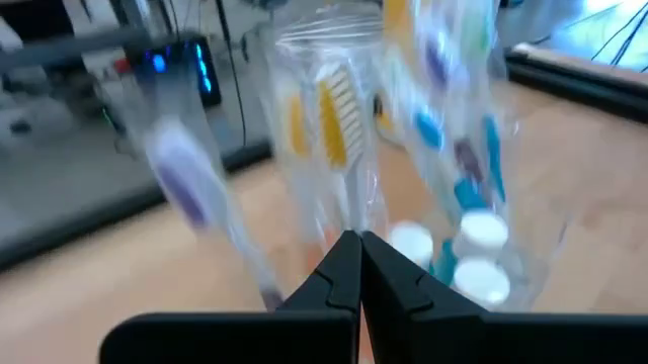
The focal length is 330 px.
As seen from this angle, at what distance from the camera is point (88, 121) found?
2.284 meters

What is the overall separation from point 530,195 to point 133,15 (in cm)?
254.7

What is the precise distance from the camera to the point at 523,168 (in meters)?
0.345

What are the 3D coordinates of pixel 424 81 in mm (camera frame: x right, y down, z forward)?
(50, -53, 165)

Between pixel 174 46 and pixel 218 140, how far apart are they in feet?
2.167

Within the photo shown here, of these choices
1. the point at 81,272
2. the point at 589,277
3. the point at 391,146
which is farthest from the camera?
the point at 391,146

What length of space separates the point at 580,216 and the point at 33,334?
444mm

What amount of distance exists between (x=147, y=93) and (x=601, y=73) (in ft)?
7.355

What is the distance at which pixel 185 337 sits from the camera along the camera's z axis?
0.036 m

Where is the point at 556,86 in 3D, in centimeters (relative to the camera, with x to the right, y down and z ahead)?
(32.7, -14.1, 46.1)

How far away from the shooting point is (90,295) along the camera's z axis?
25.2cm

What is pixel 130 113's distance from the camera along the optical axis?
2.221m

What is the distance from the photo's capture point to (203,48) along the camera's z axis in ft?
6.993

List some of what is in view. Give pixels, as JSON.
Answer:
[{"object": "clear holder", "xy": [521, 278]}]

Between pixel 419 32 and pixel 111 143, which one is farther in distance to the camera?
pixel 111 143

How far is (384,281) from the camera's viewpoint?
0.074 metres

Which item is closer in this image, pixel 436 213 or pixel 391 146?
pixel 436 213

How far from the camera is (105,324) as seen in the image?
0.765 ft
